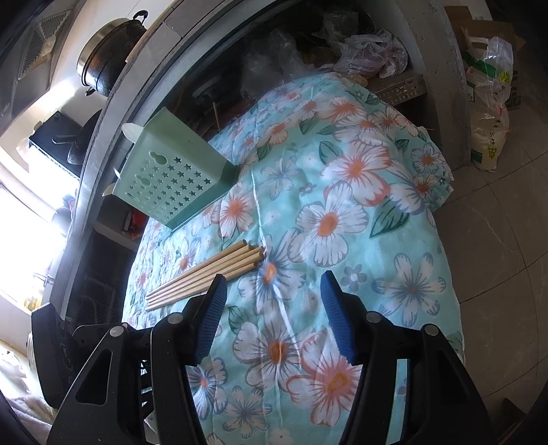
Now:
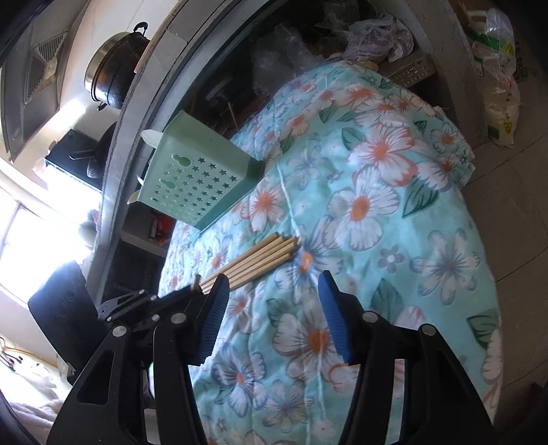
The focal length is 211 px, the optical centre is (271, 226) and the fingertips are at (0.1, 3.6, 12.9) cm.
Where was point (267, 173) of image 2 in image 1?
[241, 179]
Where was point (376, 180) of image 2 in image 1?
[348, 198]
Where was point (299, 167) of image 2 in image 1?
[273, 176]
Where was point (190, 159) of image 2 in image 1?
[167, 158]
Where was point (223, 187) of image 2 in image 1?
[196, 188]
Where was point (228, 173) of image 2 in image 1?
[202, 175]
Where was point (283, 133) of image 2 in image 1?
[261, 140]
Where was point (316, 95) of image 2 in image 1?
[300, 104]
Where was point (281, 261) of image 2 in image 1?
[246, 270]
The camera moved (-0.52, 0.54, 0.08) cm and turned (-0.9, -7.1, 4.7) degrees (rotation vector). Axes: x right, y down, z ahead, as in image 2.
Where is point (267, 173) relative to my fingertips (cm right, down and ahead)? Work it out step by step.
In image 1: (241, 179)
Lens distortion: small
With the camera's turn undone = (241, 179) rotated by (0.9, 7.1, -4.7) degrees = (263, 178)
Parallax in y = 178 - 173 = 5 px, too small to triangulate
Depth by eye ≈ 25.4 cm
Right of the camera = (x - centre x) * depth / focal length = (267 - 271) * 25.4 / 211 = -0.5 cm
Down from the camera = (y - centre y) * depth / focal length = (173 - 226) * 25.4 / 211 = -6.4 cm
Offset = (right, down, depth) - fingertips = (-0.5, -6.4, 25.4) - (0.1, 3.6, 12.9) = (-0.6, -10.0, 12.5) cm
Between the fingers? no
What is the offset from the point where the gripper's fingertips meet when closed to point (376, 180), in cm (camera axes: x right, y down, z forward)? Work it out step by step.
In image 1: (348, 198)
Lens distortion: too large to triangulate
Depth by eye ≈ 14.7 cm
Right of the camera ≈ 8.2 cm
Down from the camera ≈ -3.5 cm
Offset = (right, down, depth) - fingertips = (8.2, -3.5, 14.7) - (0.1, 3.6, 12.9) = (8.1, -7.1, 1.8) cm
Between the fingers? no
